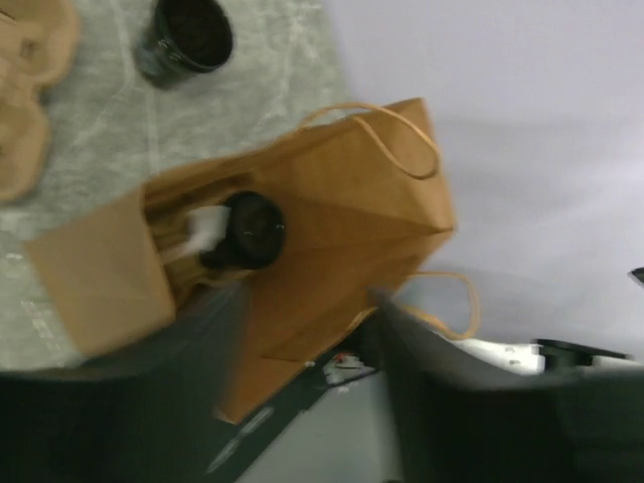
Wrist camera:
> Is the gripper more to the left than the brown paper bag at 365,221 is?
yes
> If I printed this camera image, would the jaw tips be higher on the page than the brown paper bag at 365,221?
no
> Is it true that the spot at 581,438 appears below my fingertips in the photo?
yes
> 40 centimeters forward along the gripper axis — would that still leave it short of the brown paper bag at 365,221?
no
